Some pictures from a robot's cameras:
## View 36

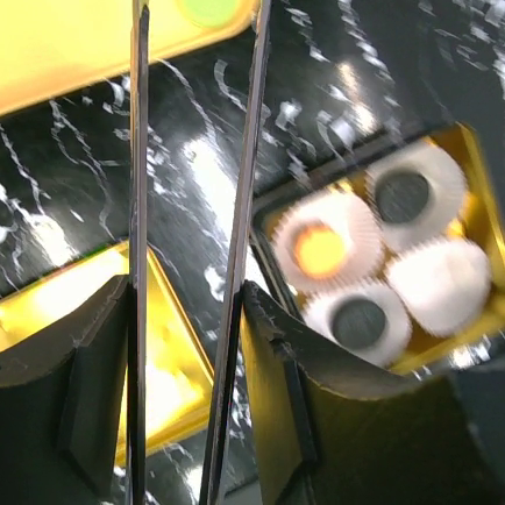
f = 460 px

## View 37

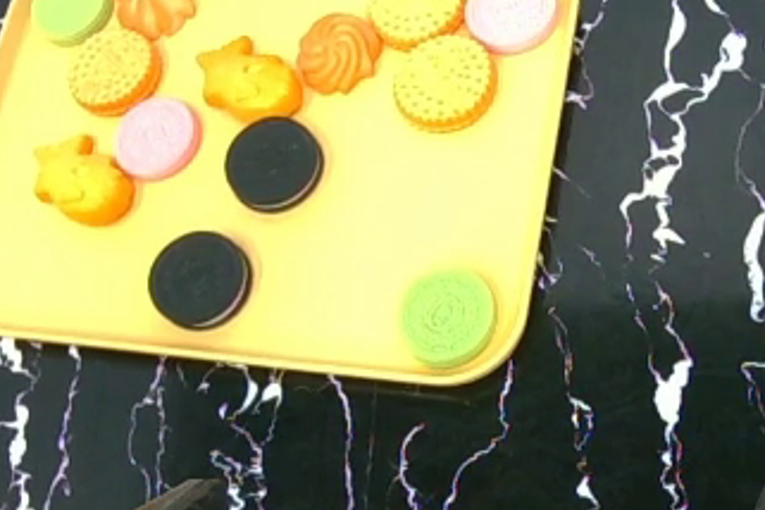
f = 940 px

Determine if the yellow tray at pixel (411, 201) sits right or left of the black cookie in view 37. Right.
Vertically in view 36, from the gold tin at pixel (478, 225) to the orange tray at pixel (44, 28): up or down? Up.
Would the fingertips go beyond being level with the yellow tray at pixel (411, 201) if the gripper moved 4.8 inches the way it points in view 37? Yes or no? No.
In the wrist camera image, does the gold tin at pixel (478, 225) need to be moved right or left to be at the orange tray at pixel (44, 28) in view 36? Left.
